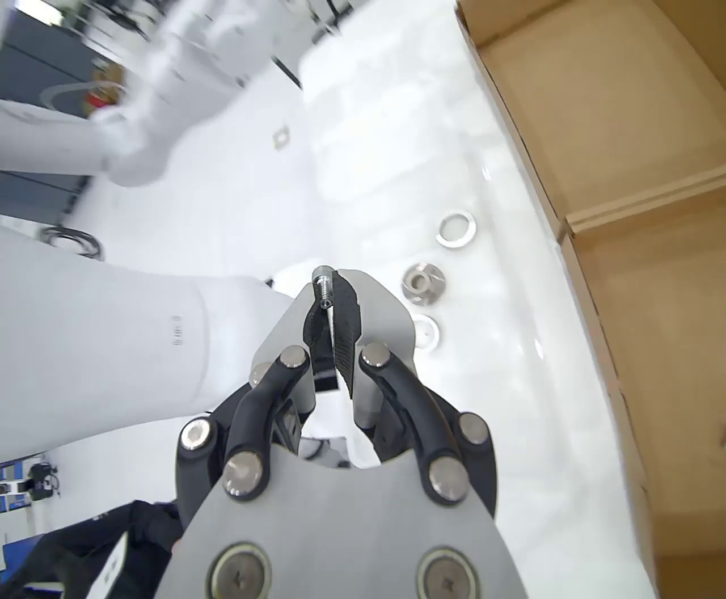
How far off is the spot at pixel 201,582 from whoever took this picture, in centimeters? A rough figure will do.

4 cm

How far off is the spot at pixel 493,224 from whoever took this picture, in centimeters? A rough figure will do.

32 cm

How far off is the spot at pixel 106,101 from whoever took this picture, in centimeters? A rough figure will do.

288 cm

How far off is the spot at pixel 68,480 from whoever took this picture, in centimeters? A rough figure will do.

280 cm

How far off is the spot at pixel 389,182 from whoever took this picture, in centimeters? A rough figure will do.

41 cm

